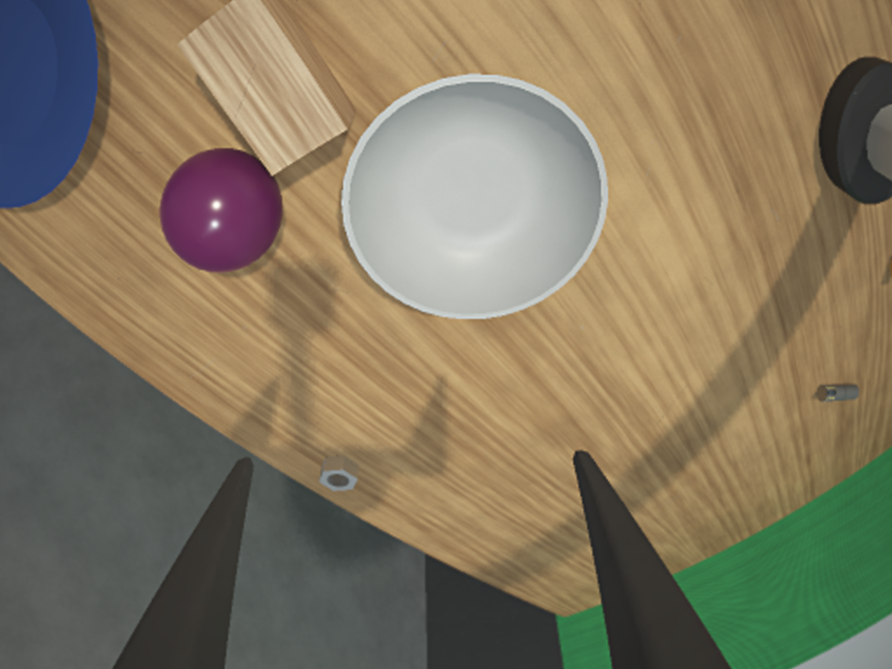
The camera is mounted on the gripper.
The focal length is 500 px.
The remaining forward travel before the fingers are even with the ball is 3.6 inches.
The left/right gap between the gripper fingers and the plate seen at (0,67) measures 8.4 inches to the left.
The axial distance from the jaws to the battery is 4.9 inches.
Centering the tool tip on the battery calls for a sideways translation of 14.3 inches to the right.
